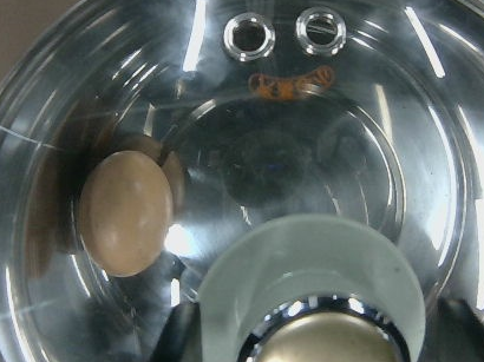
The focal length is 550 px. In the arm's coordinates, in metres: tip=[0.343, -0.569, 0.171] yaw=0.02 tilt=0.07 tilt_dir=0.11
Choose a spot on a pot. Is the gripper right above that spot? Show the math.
Pot: at (312, 68)
Going straight down, the gripper lands at: (317, 328)
Gap right in the picture ≈ 0.015 m
Gap up in the picture ≈ 0.078 m
Picture right, in the arm's axes = (cos(yaw), sin(yaw)) = (cos(0.02), sin(0.02)) = (1.000, 0.020)
Picture up, in the arm's axes = (-sin(yaw), cos(yaw)) = (-0.020, 1.000)
Move = gap right × picture right + gap up × picture up = 0.015 × (1.000, 0.020) + 0.078 × (-0.020, 1.000) = (0.013, 0.078) m
Goal = tip + move = (0.343, -0.569) + (0.013, 0.078) = (0.356, -0.491) m
Length of the move = √(0.013² + 0.078²) = 0.079 m
Lined up (within 0.02 m)? 0.079 ≥ 0.02, so no
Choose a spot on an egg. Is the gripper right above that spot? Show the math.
Egg: at (125, 209)
Going straight down, the gripper lands at: (317, 328)
Gap right in the picture ≈ -0.075 m
Gap up in the picture ≈ 0.014 m
Picture right, in the arm's axes = (cos(yaw), sin(yaw)) = (cos(0.02), sin(0.02)) = (1.000, 0.020)
Picture up, in the arm's axes = (-sin(yaw), cos(yaw)) = (-0.020, 1.000)
Move = gap right × picture right + gap up × picture up = -0.075 × (1.000, 0.020) + 0.014 × (-0.020, 1.000) = (-0.075, 0.013) m
Goal = tip + move = (0.343, -0.569) + (-0.075, 0.013) = (0.268, -0.556) m
Length of the move = √((-0.075)² + 0.013²) = 0.076 m
Lined up (within 0.02 m)? 0.076 ≥ 0.02, so no
